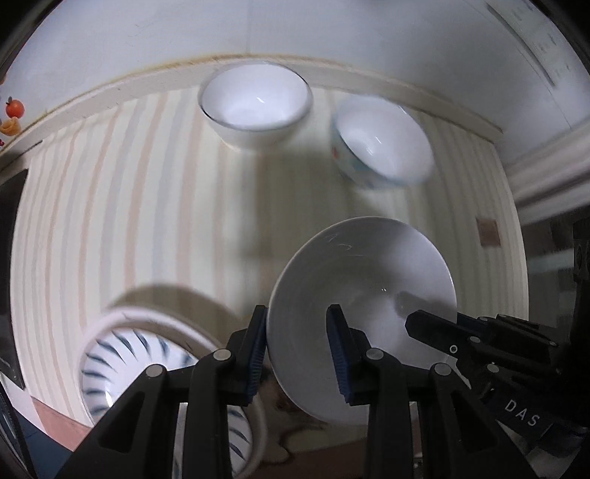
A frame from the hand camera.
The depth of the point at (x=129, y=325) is 169 mm.
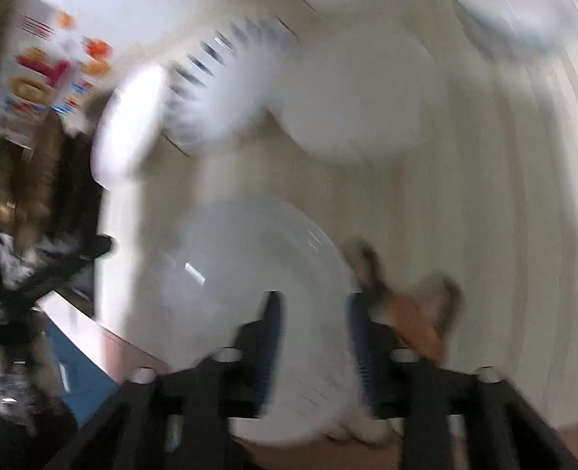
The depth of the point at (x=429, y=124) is 191 mm.
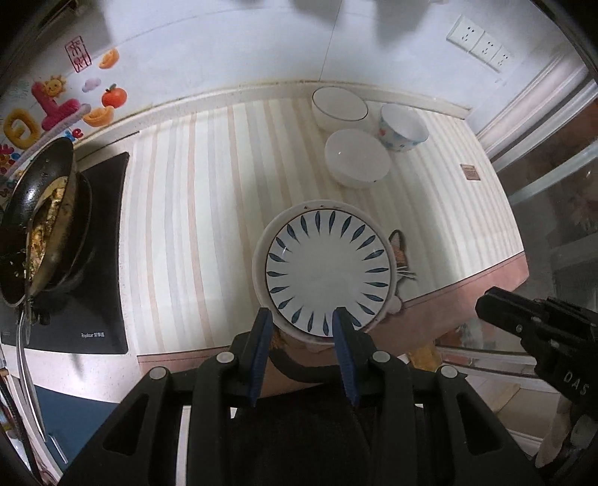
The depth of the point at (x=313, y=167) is 403 mm.
